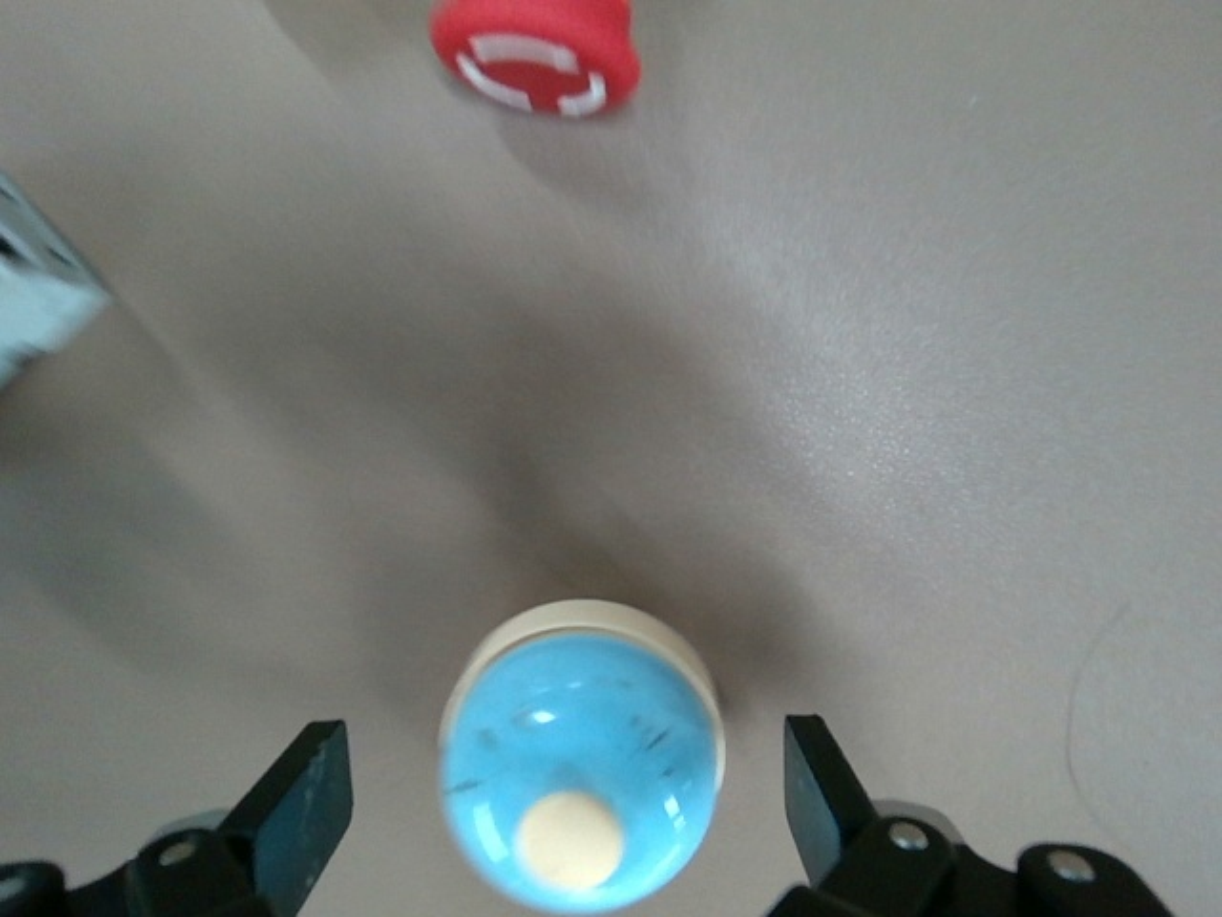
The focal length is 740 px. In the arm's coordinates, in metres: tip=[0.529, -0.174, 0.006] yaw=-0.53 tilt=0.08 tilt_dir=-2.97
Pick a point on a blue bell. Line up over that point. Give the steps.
Blue bell: at (581, 767)
Where the gripper would land: (566, 730)
Offset right in the image ≈ 0.006 m
Offset up in the image ≈ 0.009 m (measured parallel to the ground, though from here the point appears below the landing spot)
Image right, in the arm's axes = (cos(yaw), sin(yaw)) = (cos(-0.53), sin(-0.53)) = (0.863, -0.506)
Image up, in the arm's axes = (-sin(yaw), cos(yaw)) = (0.506, 0.863)
Move = offset right · image right + offset up · image up = 0.006 · (0.863, -0.506) + 0.009 · (0.506, 0.863) = (0.010, 0.005) m
Target = tip + move = (0.529, -0.174) + (0.010, 0.005) = (0.539, -0.169) m
Distance to move = √(0.010² + 0.005²) = 0.011 m
Already lined up (within 0.02 m)? 0.011 < 0.02, so yes
